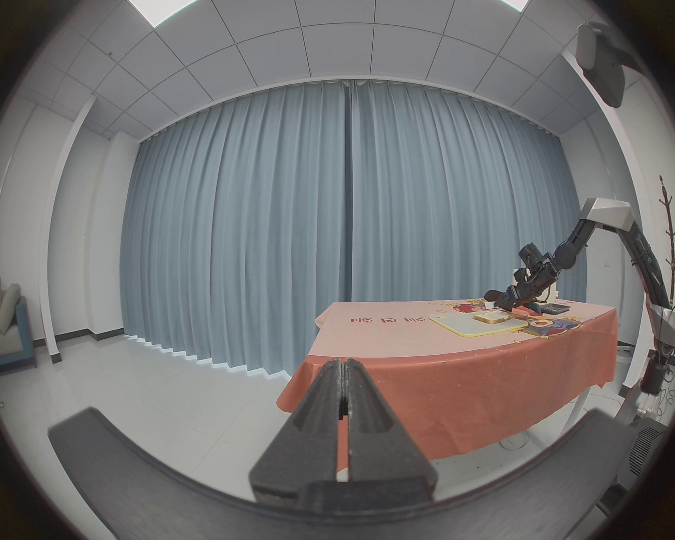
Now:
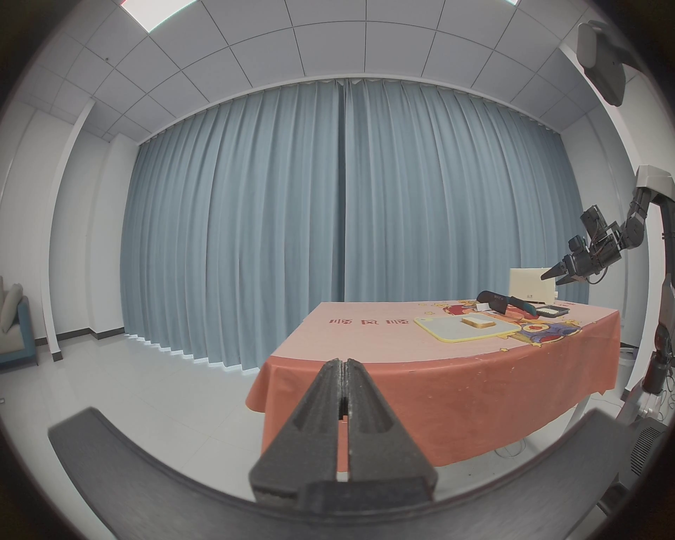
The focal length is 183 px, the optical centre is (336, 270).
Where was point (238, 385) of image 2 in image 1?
[244, 386]
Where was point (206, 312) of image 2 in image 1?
[210, 312]
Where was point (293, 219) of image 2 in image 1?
[300, 219]
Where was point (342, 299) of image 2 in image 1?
[349, 298]
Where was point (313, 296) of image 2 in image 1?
[320, 296]
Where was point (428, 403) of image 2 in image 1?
[456, 391]
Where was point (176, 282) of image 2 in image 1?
[179, 282]
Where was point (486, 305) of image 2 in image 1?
[493, 303]
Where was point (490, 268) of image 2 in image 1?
[492, 269]
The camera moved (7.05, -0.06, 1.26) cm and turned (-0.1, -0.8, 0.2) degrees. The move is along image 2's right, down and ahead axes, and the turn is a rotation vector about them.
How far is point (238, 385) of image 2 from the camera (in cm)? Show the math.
In image 1: (244, 386)
Lens distortion: too large to triangulate
Estimated depth ≈ 121.4 cm
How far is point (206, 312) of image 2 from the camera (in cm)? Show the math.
In image 1: (210, 312)
Lens distortion: too large to triangulate
Estimated depth ≈ 144.2 cm
